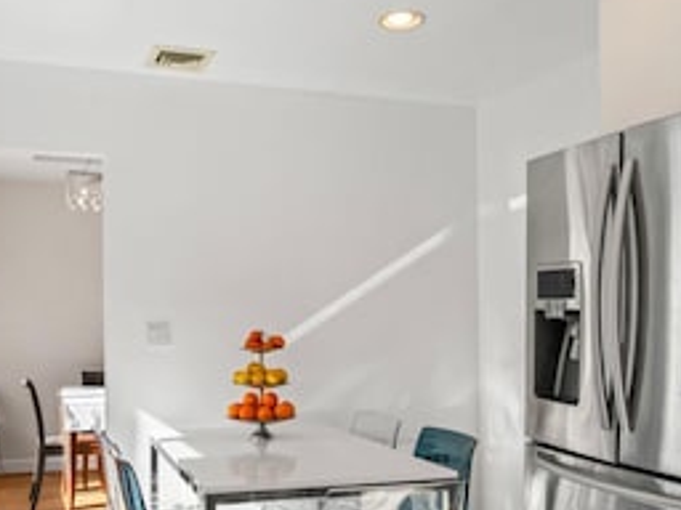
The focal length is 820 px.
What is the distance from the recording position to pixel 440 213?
4.52 meters

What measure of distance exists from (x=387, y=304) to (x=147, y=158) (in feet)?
4.72

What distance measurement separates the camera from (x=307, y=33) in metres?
3.46

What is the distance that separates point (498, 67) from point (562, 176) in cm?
164

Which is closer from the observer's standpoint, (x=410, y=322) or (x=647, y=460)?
(x=647, y=460)

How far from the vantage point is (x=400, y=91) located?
4.35 m

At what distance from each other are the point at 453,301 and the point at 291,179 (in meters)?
1.12

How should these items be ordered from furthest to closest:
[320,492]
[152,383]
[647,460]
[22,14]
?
1. [152,383]
2. [22,14]
3. [320,492]
4. [647,460]

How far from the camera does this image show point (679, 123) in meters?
2.07

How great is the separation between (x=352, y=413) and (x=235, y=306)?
32.8 inches

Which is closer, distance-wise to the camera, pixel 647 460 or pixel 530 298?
pixel 647 460

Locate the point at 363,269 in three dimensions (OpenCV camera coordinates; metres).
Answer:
(0.11, 0.09, 4.33)

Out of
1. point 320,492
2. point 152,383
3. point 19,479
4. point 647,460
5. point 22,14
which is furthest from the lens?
point 19,479

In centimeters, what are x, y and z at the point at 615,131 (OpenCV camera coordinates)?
(79, -35, 245)

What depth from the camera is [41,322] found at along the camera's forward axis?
279 inches

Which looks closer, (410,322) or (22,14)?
(22,14)

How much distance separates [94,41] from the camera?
349 cm

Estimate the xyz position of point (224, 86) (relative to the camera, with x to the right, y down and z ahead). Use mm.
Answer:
(-576, -820, 4097)

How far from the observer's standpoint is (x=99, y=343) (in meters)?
7.23

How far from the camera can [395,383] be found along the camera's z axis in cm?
434

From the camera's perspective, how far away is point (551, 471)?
2.41 metres

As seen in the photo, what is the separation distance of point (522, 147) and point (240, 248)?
4.92 feet

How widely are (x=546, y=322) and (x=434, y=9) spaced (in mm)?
1377
